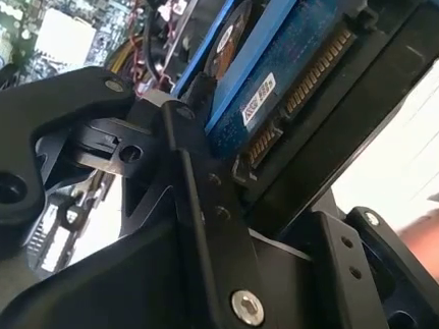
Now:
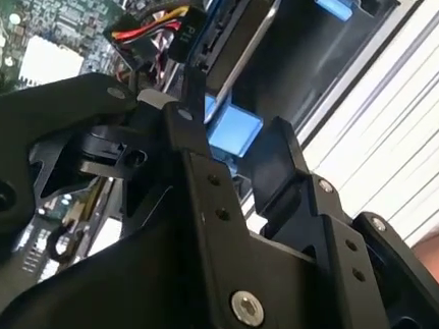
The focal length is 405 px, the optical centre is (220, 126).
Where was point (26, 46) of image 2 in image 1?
[42, 19]
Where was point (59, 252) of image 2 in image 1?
[70, 220]
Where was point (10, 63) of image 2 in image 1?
[26, 36]
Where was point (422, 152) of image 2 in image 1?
[411, 121]
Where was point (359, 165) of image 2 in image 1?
hidden
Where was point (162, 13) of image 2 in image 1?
out of view
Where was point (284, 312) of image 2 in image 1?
on the gripper
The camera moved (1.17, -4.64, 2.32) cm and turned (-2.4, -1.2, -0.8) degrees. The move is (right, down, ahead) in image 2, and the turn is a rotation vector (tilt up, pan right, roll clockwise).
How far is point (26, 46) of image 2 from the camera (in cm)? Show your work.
In image 1: (42, 19)
Lens distortion: small
Without the rotation = (42, 19) rotated by (2.4, 1.2, 0.8) degrees = (52, -1)
Shift in y = -1 - 46 = -47 px
Pixels from centre = -1 - 126 = -127 px
Depth = (focal length × move down - pixels from centre × move ahead) / shift = (405 × (-4.64) - (-127) × 2.32) / (-47) = (-1879.2 - (-294.64)) / (-47) = -1584.56 / (-47) = 33.7 cm
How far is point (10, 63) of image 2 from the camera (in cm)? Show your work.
In image 1: (26, 36)
Lens distortion: small
Without the rotation = (26, 36) rotated by (2.4, 1.2, 0.8) degrees = (36, 16)
Shift in y = 16 - 63 = -47 px
Pixels from centre = 16 - 126 = -110 px
Depth = (focal length × move down - pixels from centre × move ahead) / shift = (405 × (-4.64) - (-110) × 2.32) / (-47) = (-1879.2 - (-255.2)) / (-47) = -1624 / (-47) = 34.6 cm
